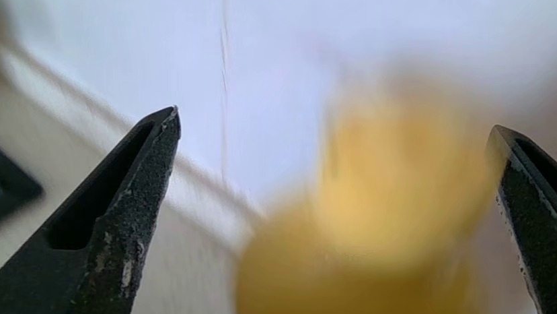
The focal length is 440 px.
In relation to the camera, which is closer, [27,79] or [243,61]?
[243,61]

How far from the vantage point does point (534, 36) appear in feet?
0.49

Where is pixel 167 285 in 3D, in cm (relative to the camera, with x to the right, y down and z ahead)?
(-7.7, 8.8, 30.9)

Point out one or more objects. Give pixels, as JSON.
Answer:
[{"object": "blurred yellow bottle cap", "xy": [371, 274]}]

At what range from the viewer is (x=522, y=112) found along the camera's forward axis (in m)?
0.17

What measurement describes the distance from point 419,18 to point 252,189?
6.61 inches

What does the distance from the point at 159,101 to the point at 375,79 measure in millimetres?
173

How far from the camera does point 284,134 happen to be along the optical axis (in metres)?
0.26

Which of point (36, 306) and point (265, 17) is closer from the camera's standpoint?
point (36, 306)

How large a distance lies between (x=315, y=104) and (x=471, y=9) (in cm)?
9.2

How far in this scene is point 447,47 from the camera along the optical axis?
17.1 centimetres

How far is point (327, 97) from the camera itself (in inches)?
8.73

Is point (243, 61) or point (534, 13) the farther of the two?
point (243, 61)

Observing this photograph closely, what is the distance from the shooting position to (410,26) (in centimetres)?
17.5

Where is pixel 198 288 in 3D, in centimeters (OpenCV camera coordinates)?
(-5.5, 9.1, 31.0)

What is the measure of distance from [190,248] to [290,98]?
0.511ft

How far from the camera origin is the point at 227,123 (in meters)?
0.28

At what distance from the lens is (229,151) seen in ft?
0.97
